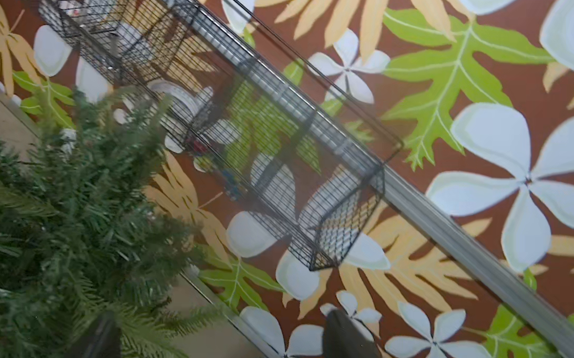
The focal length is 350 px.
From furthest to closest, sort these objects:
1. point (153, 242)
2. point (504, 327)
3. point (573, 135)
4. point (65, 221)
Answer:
1. point (504, 327)
2. point (573, 135)
3. point (153, 242)
4. point (65, 221)

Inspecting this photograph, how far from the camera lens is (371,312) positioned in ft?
2.19

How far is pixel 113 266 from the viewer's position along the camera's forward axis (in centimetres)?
26.8

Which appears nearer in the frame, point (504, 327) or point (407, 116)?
point (407, 116)

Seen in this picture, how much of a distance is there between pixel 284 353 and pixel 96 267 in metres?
0.57

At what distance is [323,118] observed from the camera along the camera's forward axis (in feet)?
1.66

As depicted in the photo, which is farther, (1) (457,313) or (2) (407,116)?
(1) (457,313)

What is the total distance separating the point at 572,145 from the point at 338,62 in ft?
0.95

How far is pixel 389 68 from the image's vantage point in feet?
1.63

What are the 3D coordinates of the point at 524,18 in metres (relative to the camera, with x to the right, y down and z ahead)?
(0.268, -0.177, 0.448)

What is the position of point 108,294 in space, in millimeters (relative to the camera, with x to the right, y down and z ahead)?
(-136, 82, 261)

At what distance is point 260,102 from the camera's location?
54.9 cm

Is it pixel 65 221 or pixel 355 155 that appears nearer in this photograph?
pixel 65 221

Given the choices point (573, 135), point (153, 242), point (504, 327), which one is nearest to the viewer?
point (153, 242)

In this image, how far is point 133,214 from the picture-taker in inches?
9.45

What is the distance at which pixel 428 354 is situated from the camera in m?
0.68

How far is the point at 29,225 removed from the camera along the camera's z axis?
0.22m

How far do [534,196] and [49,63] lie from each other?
2.660 feet

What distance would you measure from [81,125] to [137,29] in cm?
40.1

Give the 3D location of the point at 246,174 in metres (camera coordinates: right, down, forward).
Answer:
(-0.073, -0.010, 0.607)

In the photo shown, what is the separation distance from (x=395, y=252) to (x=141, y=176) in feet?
1.54

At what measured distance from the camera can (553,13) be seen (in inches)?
17.38

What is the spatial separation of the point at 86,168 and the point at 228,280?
0.53 m
